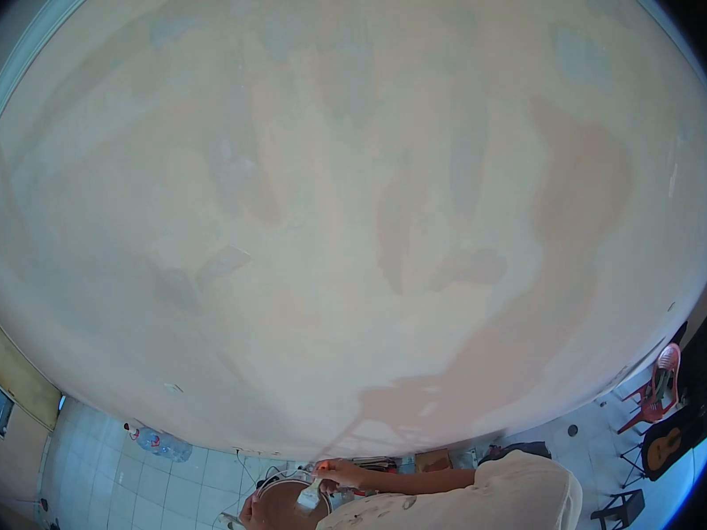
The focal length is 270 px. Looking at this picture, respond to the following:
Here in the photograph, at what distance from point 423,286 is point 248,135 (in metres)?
0.45

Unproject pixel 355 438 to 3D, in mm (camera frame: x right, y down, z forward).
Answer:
(27, 953, 1276)

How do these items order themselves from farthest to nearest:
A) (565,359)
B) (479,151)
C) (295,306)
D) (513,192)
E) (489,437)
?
(489,437)
(565,359)
(295,306)
(513,192)
(479,151)

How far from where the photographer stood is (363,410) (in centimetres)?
100.5

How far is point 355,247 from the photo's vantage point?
20.02 inches

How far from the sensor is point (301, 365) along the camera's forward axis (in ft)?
2.50

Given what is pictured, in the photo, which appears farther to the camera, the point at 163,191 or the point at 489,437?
the point at 489,437

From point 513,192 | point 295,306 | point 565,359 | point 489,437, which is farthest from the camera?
point 489,437

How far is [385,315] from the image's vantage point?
0.64 meters

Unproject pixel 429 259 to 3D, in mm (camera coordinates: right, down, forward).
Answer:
(152, -11, 531)

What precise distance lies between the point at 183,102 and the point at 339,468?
0.79m

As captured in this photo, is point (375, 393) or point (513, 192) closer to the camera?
point (513, 192)

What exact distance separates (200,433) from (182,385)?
874mm

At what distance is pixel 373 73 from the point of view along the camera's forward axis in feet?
1.04

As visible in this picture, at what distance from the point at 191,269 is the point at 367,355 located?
0.51m

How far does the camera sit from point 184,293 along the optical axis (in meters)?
0.57

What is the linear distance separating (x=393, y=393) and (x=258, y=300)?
620 mm

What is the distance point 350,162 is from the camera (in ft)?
1.32

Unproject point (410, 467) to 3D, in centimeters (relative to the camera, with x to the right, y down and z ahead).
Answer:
(47.5, 157.6, 166.7)

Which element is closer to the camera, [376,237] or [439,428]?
[376,237]

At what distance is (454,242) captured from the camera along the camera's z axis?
1.650 ft

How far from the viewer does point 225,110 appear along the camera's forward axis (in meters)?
0.33

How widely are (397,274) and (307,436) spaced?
121.4 centimetres
